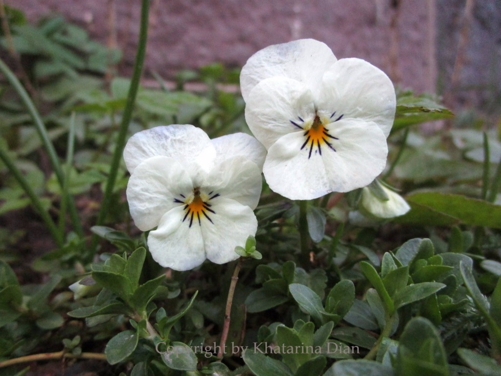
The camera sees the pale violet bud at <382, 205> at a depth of eleven centimetres.
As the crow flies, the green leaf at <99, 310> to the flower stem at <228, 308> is two centimetres.
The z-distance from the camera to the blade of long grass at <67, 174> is fourteen centimetres.
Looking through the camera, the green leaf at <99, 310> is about nine centimetres away.
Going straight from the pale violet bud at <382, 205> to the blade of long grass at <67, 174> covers eight centimetres.
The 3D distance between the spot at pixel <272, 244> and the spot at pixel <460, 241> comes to four centimetres.
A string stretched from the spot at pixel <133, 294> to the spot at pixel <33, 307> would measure three centimetres.
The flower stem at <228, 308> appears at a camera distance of ten centimetres.
